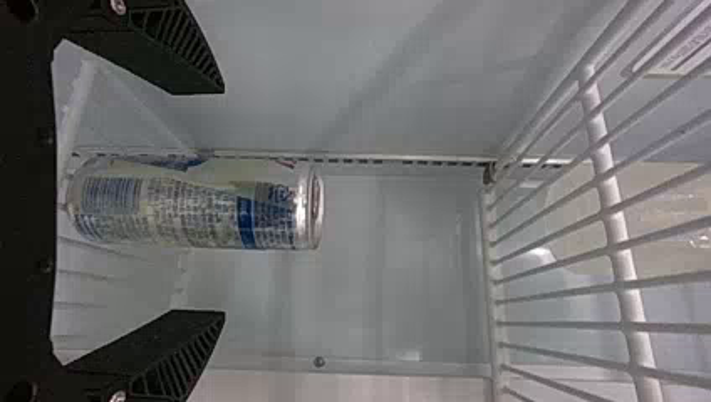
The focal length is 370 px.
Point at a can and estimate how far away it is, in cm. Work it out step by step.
Location: (150, 200)
Endpoints: (67, 198), (322, 207)
Size in the image = √((322 - 67)² + (207 - 198)²) = 255 px
Actual size ≈ 13.7 cm
Distance = focal length × actual size / size in the image = 370 × 13.7 / 255 = 19.9 cm
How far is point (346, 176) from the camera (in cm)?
37.7
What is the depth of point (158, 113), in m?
0.272
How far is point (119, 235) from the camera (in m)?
0.200
